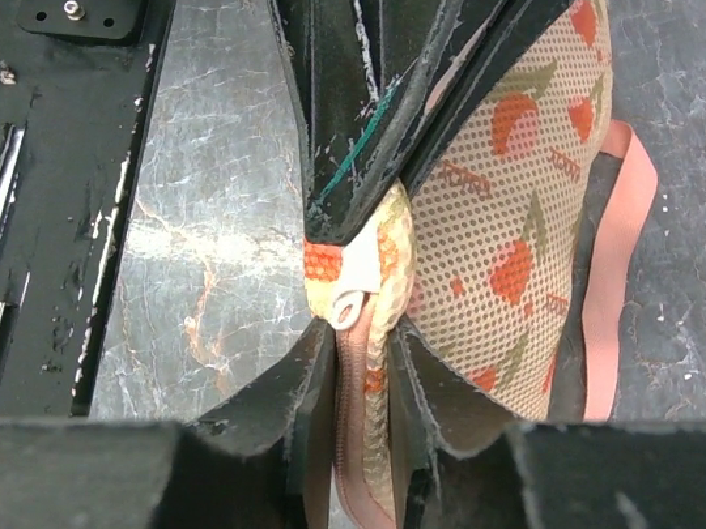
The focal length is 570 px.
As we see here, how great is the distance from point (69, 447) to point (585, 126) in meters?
0.21

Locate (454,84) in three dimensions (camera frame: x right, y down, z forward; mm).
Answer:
(22, -40, 123)

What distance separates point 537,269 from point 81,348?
9.08 inches

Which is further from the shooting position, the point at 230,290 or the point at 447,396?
the point at 230,290

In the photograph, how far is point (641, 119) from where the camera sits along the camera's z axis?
316 mm

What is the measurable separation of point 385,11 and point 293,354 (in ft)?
0.25

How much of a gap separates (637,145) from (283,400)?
291mm

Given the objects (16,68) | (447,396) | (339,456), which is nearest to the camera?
(447,396)

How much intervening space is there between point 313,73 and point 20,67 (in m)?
0.27

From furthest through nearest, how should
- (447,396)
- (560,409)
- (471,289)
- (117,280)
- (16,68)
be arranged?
1. (16,68)
2. (117,280)
3. (560,409)
4. (471,289)
5. (447,396)

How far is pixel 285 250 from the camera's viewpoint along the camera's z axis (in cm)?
30.2

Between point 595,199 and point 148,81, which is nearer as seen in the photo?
point 595,199

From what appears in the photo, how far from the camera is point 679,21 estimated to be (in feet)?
1.08

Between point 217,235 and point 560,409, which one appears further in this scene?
point 217,235

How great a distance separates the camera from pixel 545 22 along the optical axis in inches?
4.92

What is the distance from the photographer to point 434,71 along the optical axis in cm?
11.6

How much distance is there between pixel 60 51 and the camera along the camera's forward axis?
32.9 centimetres

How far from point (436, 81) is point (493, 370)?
3.79 inches

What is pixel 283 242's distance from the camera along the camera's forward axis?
0.996 feet

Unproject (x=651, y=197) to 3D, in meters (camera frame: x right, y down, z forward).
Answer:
(0.164, -0.037, 0.303)

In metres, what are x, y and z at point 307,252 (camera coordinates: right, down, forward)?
(-0.011, -0.003, 0.137)

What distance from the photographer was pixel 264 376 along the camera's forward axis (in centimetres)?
9.8

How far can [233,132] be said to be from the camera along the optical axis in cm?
31.9
